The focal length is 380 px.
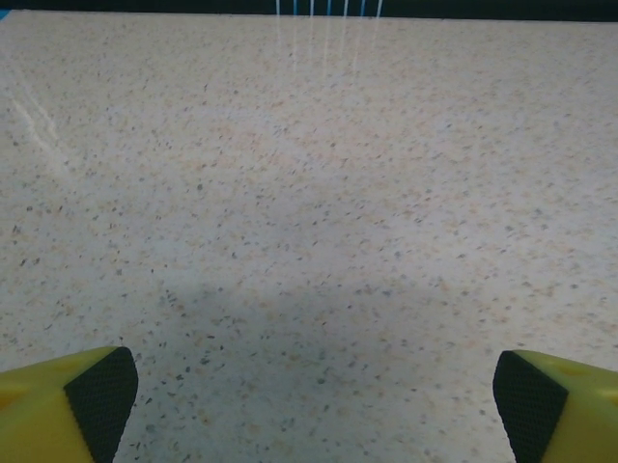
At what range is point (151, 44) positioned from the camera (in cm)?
34.8

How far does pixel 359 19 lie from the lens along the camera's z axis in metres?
0.39

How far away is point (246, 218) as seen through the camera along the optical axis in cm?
22.2

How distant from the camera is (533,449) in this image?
0.08 meters

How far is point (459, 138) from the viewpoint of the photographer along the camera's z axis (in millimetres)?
274

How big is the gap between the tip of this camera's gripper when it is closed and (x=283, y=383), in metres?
0.08

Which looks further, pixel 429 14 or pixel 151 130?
pixel 429 14

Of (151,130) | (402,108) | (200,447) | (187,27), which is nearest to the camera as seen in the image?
(200,447)

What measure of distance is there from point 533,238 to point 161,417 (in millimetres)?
216

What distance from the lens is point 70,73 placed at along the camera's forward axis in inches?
12.35

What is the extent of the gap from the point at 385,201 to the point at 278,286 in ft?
0.29

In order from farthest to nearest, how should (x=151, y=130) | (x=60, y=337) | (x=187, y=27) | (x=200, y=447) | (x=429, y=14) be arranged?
(x=429, y=14), (x=187, y=27), (x=151, y=130), (x=60, y=337), (x=200, y=447)

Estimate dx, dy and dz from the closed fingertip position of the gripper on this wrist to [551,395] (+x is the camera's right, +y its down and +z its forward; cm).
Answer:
(4.5, -0.2, -2.2)

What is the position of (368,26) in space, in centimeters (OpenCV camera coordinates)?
(6.1, -20.8, 38.0)

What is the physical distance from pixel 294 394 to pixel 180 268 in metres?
0.09

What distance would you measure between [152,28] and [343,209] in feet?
0.96

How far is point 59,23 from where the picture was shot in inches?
14.55

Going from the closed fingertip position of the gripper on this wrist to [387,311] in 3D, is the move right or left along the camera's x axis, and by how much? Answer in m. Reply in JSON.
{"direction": "right", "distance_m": 0.038}

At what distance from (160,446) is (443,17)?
0.47 m

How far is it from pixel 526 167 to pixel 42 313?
30.2 centimetres

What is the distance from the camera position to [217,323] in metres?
0.18

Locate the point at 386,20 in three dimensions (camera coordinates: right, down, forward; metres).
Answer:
(0.081, -0.220, 0.390)

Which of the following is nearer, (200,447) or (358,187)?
(200,447)

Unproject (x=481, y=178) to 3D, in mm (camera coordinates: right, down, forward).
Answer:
(114, -35, 248)

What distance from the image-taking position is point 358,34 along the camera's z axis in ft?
1.21

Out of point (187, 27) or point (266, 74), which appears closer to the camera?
point (266, 74)

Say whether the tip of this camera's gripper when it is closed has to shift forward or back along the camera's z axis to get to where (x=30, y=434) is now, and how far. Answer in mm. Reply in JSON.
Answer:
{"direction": "back", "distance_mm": 32}
